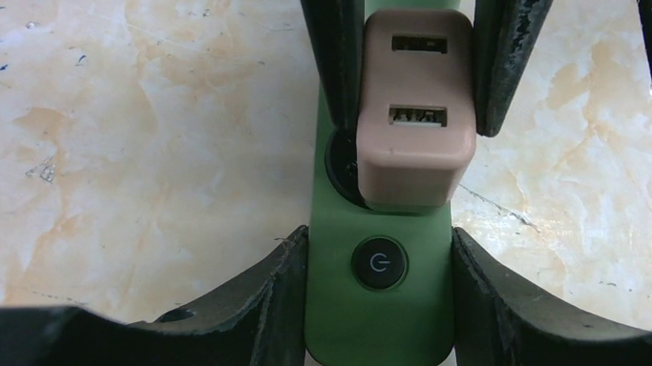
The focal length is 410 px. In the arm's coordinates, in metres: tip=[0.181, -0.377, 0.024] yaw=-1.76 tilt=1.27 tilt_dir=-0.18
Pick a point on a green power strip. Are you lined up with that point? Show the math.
Green power strip: pixel (372, 328)
Going straight down, the gripper lands at: (381, 238)
Offset right in the image ≈ -0.002 m
Offset up in the image ≈ -0.033 m
Image right, in the arm's axes = (cos(yaw), sin(yaw)) = (cos(-1.76), sin(-1.76)) = (-0.188, -0.982)
Image up, in the arm's axes = (-sin(yaw), cos(yaw)) = (0.982, -0.188)
Move = offset right * image right + offset up * image up = -0.002 * (-0.188, -0.982) + (-0.033) * (0.982, -0.188) = (-0.032, 0.008) m
New position = tip + move = (0.181, -0.377) + (-0.032, 0.008) = (0.149, -0.369) m
Distance to move = sqrt((-0.032)^2 + 0.008^2) = 0.033 m
Lined up (within 0.02 m)? 0.033 >= 0.02, so no
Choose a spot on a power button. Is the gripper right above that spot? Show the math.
Power button: pixel (378, 258)
Going straight down, the gripper lands at: (381, 238)
Offset right in the image ≈ -0.001 m
Offset up in the image ≈ -0.012 m
Image right, in the arm's axes = (cos(yaw), sin(yaw)) = (cos(-1.76), sin(-1.76)) = (-0.188, -0.982)
Image up, in the arm's axes = (-sin(yaw), cos(yaw)) = (0.982, -0.188)
Move = offset right * image right + offset up * image up = -0.001 * (-0.188, -0.982) + (-0.012) * (0.982, -0.188) = (-0.012, 0.003) m
New position = tip + move = (0.181, -0.377) + (-0.012, 0.003) = (0.169, -0.374) m
Distance to move = sqrt((-0.012)^2 + 0.003^2) = 0.012 m
Lined up (within 0.02 m)? 0.012 < 0.02, so yes
